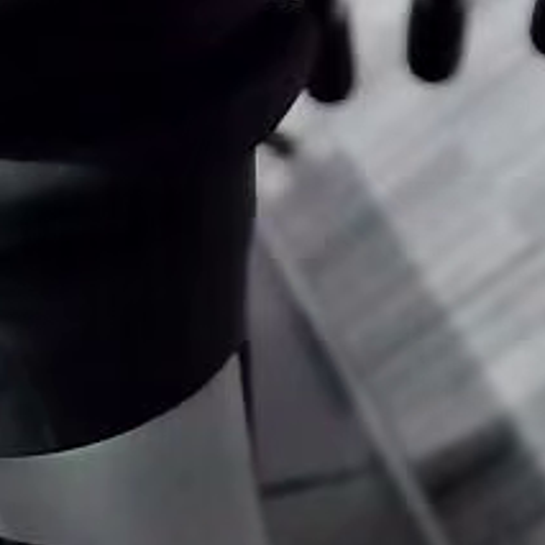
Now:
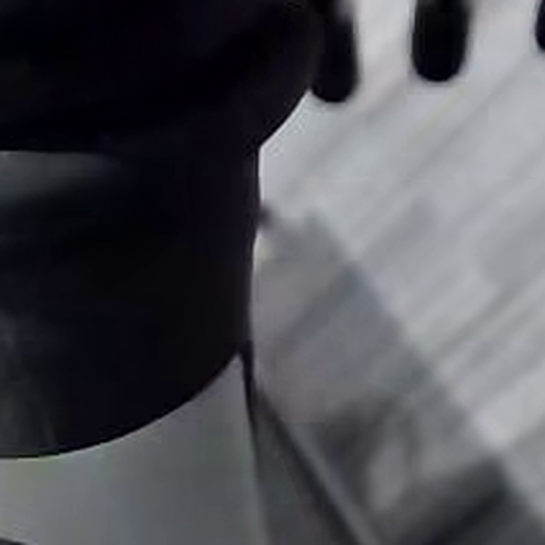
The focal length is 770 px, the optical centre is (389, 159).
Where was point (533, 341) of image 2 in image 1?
out of view
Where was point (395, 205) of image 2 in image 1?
[428, 145]
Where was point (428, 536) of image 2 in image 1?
[427, 482]
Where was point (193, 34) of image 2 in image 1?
on the gripper
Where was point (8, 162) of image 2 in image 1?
on the gripper
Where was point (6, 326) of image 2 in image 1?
on the gripper
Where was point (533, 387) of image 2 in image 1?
out of view
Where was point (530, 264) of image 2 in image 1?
out of view
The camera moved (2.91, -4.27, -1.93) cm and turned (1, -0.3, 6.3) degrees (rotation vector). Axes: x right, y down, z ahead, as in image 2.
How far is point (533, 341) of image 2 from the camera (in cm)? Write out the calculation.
Match in image 1: out of view, so can't triangulate
Estimated depth ≈ 58.3 cm
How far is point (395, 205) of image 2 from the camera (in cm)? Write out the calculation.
Match in image 1: (428, 145)
Lens distortion: small
Without the rotation = (428, 145) rotated by (-1, 0.3, -6.3) degrees = (431, 154)
Disparity in y = 154 - 205 = -51 px
Pixels from centre = 154 - 159 = -5 px
Depth = (focal length × move down - pixels from centre × move ahead) / disparity = (770 × (-4.27) - (-5) × (-1.93)) / (-51) = (-3287.9 - 9.65) / (-51) = -3297.55 / (-51) = 64.7 cm
